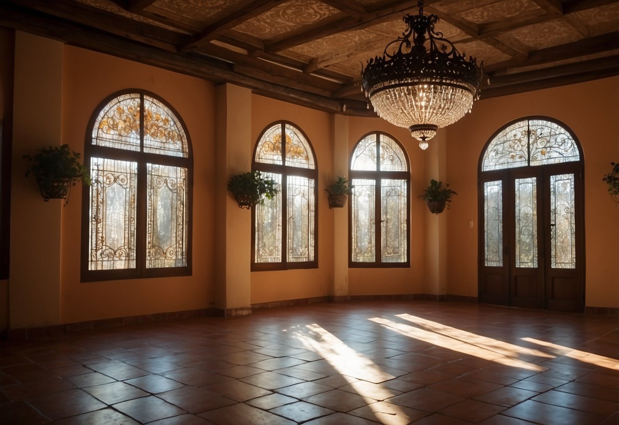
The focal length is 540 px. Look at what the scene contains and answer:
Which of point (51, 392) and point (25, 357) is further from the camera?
point (25, 357)

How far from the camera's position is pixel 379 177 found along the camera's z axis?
9383 millimetres

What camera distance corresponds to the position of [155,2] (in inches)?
224

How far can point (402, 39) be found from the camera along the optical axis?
199 inches

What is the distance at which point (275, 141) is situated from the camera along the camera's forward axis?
8.47 metres

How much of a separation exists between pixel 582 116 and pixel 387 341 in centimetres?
466

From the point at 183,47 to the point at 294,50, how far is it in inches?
59.5

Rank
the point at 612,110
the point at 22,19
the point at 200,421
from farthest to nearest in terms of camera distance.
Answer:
the point at 612,110
the point at 22,19
the point at 200,421

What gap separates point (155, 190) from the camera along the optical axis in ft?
22.9

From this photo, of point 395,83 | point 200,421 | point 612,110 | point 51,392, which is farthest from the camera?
point 612,110

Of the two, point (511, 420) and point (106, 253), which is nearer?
point (511, 420)

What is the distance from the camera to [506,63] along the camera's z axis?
7754mm

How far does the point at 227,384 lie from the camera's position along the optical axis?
157 inches

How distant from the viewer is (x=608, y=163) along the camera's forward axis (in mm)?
7504

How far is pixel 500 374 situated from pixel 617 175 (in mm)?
4374

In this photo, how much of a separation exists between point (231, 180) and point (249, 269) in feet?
4.35

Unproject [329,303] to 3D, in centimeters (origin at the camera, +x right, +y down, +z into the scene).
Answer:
(34, 150, 888)

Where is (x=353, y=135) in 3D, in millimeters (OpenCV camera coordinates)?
(776, -1351, 9398)

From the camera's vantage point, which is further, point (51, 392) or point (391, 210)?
point (391, 210)

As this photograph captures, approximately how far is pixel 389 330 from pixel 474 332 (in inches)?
38.4

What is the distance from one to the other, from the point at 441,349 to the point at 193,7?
14.5ft

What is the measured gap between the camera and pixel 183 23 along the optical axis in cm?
623

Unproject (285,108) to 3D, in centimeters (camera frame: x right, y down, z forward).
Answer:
(-38, -167, 859)
